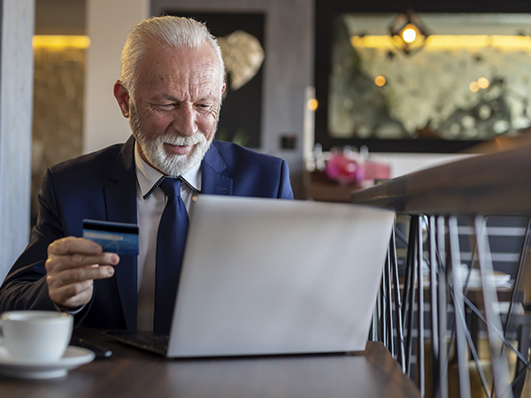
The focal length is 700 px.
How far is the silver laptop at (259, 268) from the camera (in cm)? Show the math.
Edge pixels: (139, 335), (364, 350)
Real size ≈ 28.1 cm
Apparent size = sqrt((364 - 139)^2 + (350 - 335)^2) = 225 px
Depth = focal length * real size / apparent size = 700 * 28.1 / 225 = 87.4 cm
